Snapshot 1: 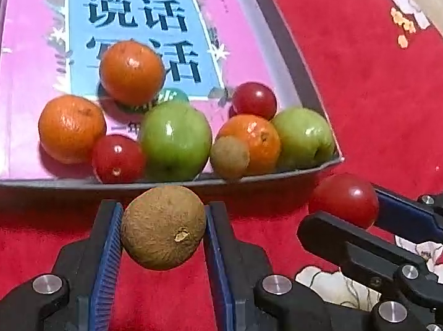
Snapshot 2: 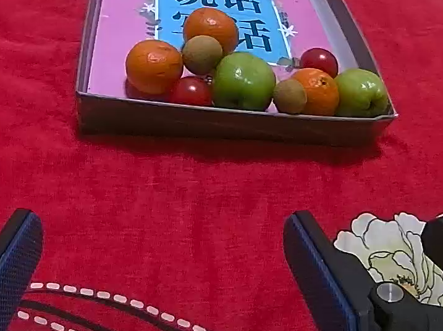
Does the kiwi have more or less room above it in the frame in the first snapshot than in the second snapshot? more
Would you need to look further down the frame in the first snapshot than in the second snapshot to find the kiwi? yes
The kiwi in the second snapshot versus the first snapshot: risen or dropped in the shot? risen
